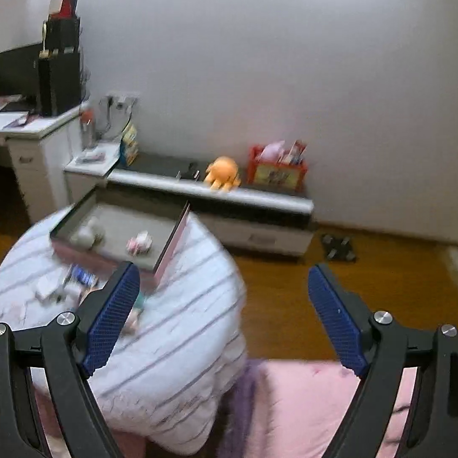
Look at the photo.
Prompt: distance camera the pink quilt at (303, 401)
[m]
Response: That's 0.44 m.

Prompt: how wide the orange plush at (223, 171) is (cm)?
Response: I'd put it at 18 cm.

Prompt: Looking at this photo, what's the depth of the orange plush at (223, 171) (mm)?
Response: The orange plush at (223, 171) sits about 1395 mm away.

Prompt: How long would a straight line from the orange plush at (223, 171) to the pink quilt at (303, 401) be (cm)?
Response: I'd say 115 cm.

